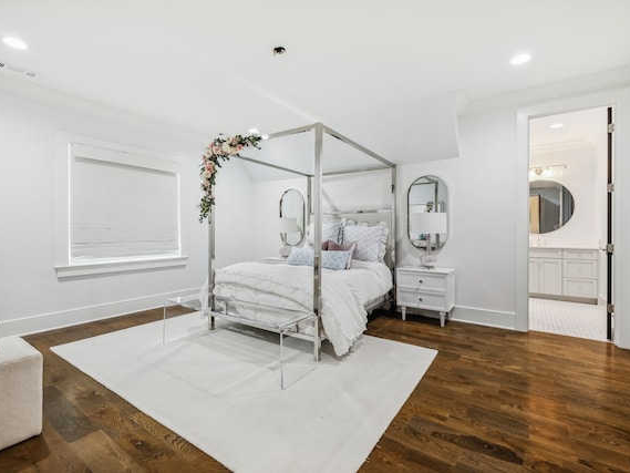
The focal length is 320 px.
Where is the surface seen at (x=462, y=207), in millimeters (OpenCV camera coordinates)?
(1871, -367, 4080)

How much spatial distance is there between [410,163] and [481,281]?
5.92 feet

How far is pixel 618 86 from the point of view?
10.5 feet

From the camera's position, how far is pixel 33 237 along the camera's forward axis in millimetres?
3392

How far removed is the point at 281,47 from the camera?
2.59 meters

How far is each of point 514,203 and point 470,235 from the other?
60 cm

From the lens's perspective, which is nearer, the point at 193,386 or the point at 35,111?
the point at 193,386

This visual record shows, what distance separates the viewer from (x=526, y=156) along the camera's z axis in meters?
3.66

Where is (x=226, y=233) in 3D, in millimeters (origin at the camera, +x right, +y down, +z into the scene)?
(-1620, -60, 5686)

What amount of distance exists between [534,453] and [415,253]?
2.89m

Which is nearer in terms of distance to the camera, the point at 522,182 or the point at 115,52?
the point at 115,52

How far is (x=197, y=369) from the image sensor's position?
2.60m

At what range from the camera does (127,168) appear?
4223 mm

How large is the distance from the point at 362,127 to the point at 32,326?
4.49 m

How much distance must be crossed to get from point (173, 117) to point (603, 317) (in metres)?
6.39

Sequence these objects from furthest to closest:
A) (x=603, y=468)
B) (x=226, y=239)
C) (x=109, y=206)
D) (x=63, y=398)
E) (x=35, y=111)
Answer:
(x=226, y=239) > (x=109, y=206) > (x=35, y=111) > (x=63, y=398) > (x=603, y=468)

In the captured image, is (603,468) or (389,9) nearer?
(603,468)

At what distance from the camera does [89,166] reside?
3834 millimetres

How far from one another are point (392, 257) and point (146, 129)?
12.8 ft

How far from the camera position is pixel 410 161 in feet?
14.4

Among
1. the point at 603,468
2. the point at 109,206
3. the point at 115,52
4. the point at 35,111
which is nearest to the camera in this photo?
the point at 603,468

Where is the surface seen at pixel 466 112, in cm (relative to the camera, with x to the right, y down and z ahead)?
(186, -153, 395)

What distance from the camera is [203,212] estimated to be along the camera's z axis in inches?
131
